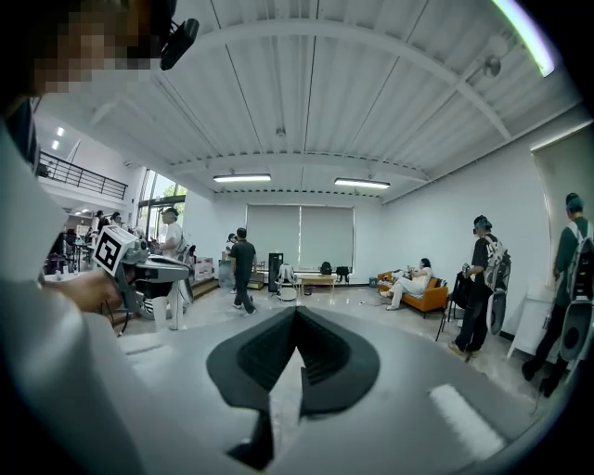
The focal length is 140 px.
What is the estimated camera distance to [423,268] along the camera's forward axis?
8.329ft

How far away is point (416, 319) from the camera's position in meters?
1.936

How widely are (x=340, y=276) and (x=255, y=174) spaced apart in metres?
3.791

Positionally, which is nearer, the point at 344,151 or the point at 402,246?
the point at 344,151

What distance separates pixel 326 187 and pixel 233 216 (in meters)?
3.162

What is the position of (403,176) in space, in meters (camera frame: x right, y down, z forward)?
(2.212, -1.274, 2.375)

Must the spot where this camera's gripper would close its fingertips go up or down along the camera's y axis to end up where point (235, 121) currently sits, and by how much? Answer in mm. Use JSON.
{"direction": "up", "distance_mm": 1683}

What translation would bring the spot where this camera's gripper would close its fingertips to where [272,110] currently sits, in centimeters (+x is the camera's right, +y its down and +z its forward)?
(-30.2, -167.4, 131.1)

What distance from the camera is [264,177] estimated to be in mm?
2610

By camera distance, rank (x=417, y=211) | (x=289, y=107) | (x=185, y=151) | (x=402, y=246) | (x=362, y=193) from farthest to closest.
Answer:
(x=362, y=193) > (x=402, y=246) > (x=417, y=211) > (x=185, y=151) > (x=289, y=107)

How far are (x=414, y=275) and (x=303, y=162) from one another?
11.210 feet

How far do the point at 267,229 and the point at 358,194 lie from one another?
10.677 feet

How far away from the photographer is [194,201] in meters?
4.483

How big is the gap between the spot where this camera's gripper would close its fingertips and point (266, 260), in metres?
4.576

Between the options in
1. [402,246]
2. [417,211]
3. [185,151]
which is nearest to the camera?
[185,151]

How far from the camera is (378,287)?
12.074 feet

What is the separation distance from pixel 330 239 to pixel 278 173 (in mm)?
2638

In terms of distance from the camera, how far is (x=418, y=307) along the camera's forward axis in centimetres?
210.0

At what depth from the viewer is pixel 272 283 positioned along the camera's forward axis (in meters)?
3.773

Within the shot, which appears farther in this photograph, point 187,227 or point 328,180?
point 187,227

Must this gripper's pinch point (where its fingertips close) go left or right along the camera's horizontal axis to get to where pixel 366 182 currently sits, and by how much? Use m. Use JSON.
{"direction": "right", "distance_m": 1.411}

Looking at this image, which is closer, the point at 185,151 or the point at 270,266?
the point at 185,151

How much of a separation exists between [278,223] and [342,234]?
2.176 metres

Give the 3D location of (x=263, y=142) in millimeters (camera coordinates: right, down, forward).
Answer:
(-561, -1601, 2056)

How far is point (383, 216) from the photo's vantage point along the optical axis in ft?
14.512

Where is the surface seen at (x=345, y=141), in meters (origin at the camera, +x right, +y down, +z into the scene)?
(0.792, -1.561, 1.944)

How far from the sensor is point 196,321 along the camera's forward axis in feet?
6.142
